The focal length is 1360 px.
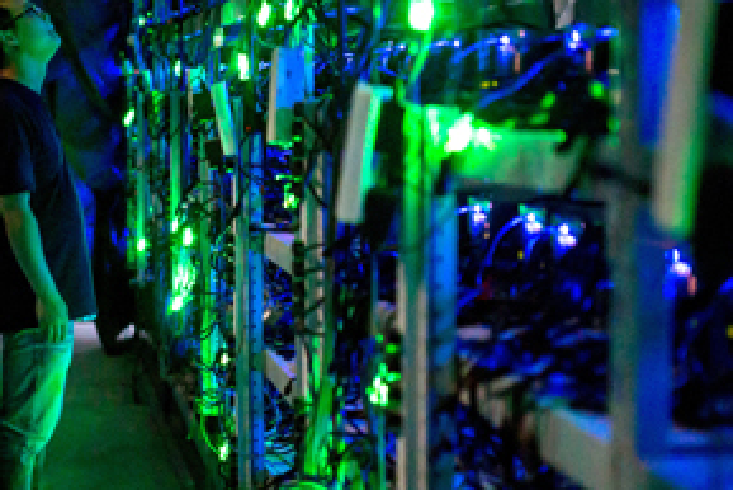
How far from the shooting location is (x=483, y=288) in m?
2.73

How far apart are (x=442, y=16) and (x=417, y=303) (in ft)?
1.96

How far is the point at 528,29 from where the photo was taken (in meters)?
2.57

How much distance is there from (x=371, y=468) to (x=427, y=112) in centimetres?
79

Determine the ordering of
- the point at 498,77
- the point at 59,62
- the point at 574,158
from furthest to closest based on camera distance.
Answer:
the point at 59,62 → the point at 498,77 → the point at 574,158

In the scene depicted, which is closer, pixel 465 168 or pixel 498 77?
pixel 465 168

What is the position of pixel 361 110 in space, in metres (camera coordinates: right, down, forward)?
(-0.01, -0.21, 2.10)

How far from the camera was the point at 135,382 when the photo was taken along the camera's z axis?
24.5 ft

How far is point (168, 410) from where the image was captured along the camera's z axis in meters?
6.61

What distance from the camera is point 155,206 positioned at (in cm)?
721

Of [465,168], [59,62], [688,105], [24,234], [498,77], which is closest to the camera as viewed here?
[688,105]

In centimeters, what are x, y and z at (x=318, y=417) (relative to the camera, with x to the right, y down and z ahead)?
(-10, 35, 279)

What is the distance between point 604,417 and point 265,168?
2238mm

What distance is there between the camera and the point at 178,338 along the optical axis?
6.28 meters

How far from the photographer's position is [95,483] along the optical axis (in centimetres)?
557

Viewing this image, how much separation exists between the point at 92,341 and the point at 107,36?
2.05 m

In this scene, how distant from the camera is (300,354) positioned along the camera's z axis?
130 inches

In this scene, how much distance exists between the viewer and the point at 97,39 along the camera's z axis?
8.73 metres

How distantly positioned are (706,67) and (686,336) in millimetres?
868

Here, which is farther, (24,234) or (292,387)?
(24,234)

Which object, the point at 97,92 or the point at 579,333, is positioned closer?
the point at 579,333

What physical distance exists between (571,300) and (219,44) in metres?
2.29

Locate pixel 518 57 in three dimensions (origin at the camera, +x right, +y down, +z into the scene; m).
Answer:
(0.26, -0.32, 2.34)
